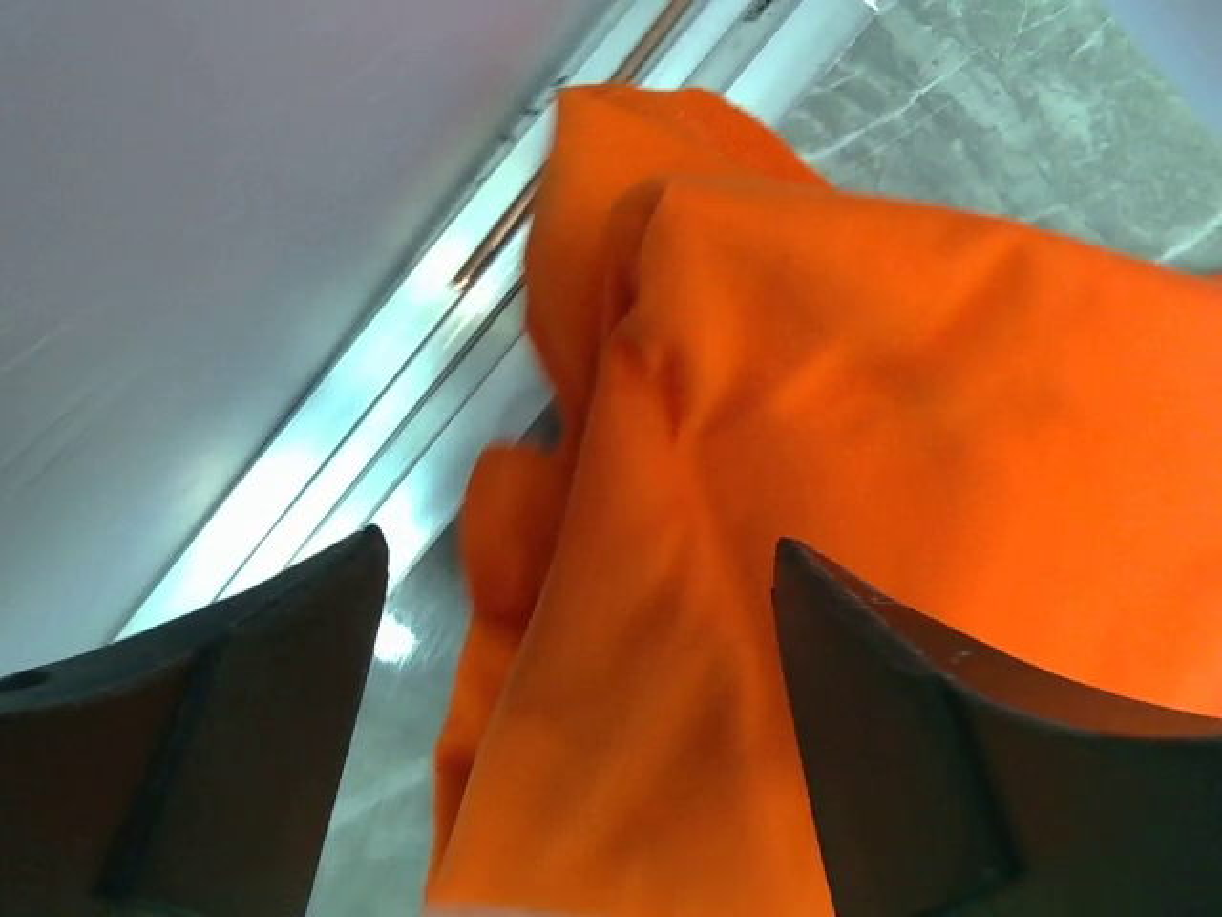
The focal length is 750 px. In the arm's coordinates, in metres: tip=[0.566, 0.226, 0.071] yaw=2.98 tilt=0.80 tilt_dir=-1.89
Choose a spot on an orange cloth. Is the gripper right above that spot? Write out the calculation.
Orange cloth: pixel (951, 400)
Spot straight below the gripper: (570, 535)
Error right in the image ≈ 0.085 m
Error up in the image ≈ 0.031 m
Image right, in the arm's axes = (cos(yaw), sin(yaw)) = (cos(2.98), sin(2.98)) = (-0.987, 0.161)
Image up, in the arm's axes = (-sin(yaw), cos(yaw)) = (-0.161, -0.987)
Move = error right * image right + error up * image up = 0.085 * (-0.987, 0.161) + 0.031 * (-0.161, -0.987) = (-0.089, -0.017) m
New position = tip + move = (0.566, 0.226) + (-0.089, -0.017) = (0.477, 0.209) m
Distance to move = sqrt((-0.089)^2 + (-0.017)^2) = 0.091 m
Lined up (within 0.02 m)? 0.091 >= 0.02, so no
